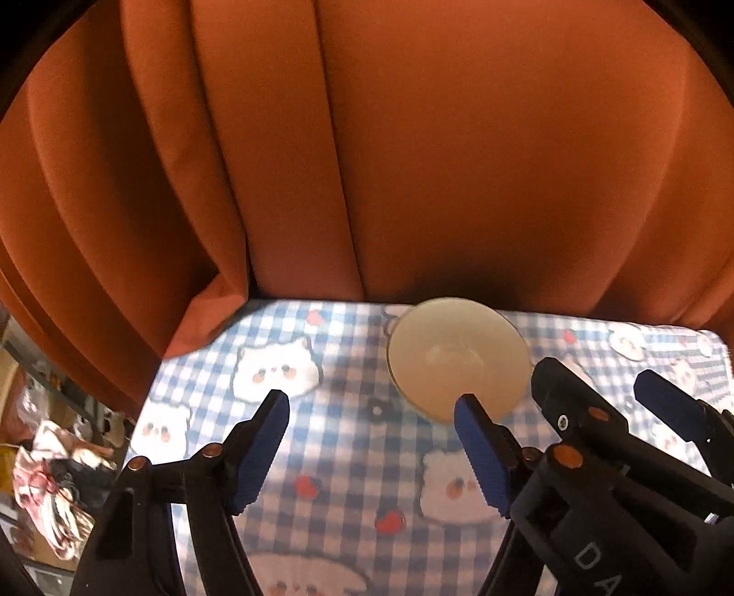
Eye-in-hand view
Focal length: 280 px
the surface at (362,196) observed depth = 0.229 m
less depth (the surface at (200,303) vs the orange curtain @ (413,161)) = the orange curtain @ (413,161)
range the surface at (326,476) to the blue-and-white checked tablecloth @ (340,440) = 0.037 m
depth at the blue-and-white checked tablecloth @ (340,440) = 0.241 m
